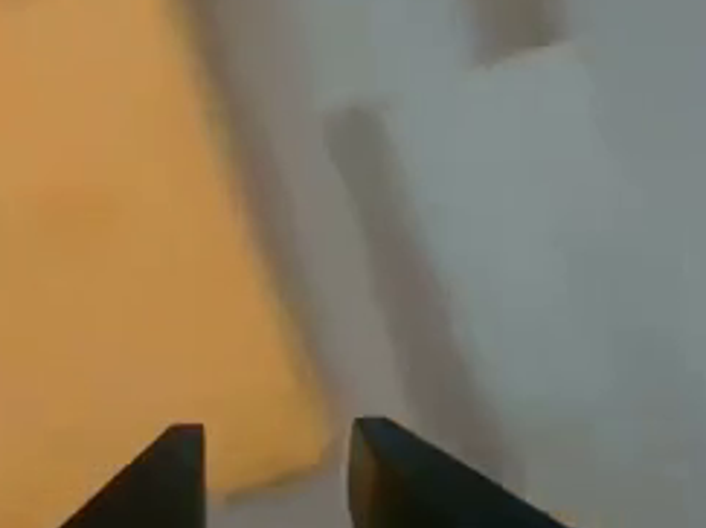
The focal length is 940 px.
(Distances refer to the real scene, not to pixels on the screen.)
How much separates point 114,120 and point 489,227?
72 millimetres

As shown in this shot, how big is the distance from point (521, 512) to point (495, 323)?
8.8cm

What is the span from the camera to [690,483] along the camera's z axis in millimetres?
161

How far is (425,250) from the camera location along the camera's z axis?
174 mm

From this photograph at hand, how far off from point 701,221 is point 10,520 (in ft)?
0.428

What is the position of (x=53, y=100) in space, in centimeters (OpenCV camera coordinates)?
(-5.8, -3.2, 17.8)

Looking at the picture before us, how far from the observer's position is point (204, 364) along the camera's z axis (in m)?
0.165

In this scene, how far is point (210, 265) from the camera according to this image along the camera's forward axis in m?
0.170

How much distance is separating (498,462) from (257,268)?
0.176ft

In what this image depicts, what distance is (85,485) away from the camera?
15.9 cm

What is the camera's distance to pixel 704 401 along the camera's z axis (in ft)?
0.540

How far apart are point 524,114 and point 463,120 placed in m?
0.011

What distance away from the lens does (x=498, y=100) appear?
18.1 cm

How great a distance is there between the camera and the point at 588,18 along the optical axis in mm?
184

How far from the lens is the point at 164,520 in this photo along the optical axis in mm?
76

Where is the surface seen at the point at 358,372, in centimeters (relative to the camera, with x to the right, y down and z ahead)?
(0.0, 1.9, 16.9)

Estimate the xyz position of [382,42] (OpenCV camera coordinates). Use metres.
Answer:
(0.005, -0.042, 0.185)

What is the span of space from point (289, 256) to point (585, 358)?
54mm
